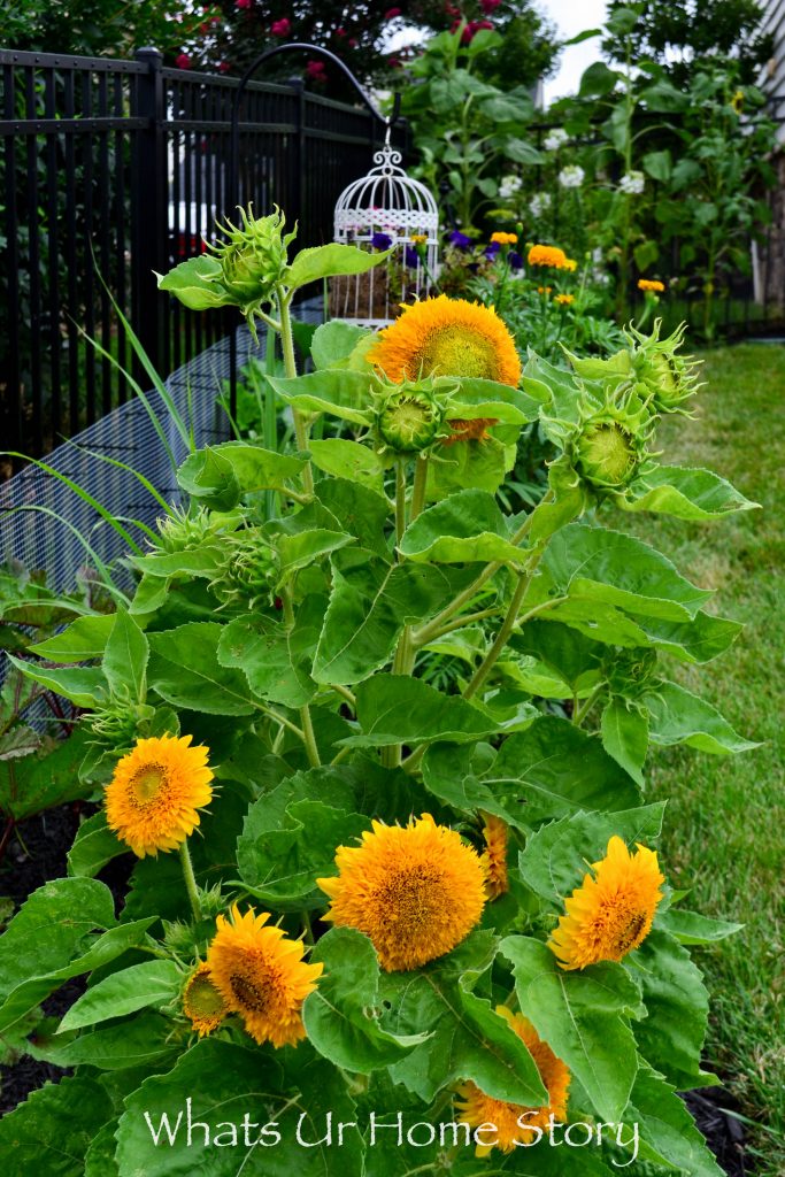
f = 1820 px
The white birdcage located at x=382, y=230: how wide? Use feet.
approx. 0.7 feet

Tell me the width of the yellow sunflower located at x=407, y=891 in the real world. Use feet.
approx. 0.4 feet

The white birdcage located at x=382, y=230, length end to end? Use feet.
approx. 1.3 feet

Looking at this photo, is the large green leaf located at x=614, y=574 or the white birdcage located at x=382, y=230 farther from where the picture was taken?
the white birdcage

